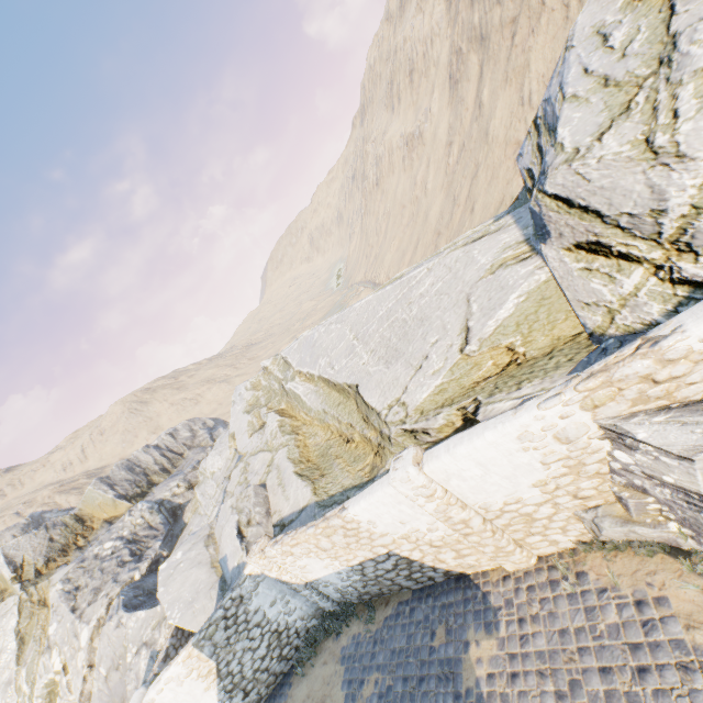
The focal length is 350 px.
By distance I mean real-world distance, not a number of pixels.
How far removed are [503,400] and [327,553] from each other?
5.87 meters

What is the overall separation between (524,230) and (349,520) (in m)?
7.74

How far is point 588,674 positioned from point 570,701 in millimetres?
447

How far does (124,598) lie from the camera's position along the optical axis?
656 inches

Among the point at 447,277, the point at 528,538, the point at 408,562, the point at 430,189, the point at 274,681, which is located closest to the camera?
the point at 528,538

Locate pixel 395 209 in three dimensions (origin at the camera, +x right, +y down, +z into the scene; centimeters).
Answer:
(763, -2438, 6025)

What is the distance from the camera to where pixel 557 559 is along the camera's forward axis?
6445 millimetres

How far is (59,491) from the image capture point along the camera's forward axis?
58219 millimetres

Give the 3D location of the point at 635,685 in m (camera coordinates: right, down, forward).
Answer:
(3.74, 4.41, 4.63)

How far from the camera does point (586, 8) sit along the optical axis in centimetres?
726

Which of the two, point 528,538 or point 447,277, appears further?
point 447,277

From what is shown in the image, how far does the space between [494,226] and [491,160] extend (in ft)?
96.3

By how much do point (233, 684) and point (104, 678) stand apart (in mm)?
9545

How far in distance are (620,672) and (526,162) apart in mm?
9682

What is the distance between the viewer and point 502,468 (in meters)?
5.72

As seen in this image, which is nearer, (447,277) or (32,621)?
(447,277)

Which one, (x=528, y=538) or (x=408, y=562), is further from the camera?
(x=408, y=562)

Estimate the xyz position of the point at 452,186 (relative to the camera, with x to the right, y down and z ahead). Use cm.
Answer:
(1188, -1953, 4153)

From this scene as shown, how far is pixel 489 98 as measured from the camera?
35875 millimetres

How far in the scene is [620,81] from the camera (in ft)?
18.3

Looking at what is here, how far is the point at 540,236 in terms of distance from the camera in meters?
6.28

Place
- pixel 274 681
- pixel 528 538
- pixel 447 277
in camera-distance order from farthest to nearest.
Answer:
pixel 274 681, pixel 447 277, pixel 528 538

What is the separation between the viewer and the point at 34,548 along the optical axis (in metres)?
25.1
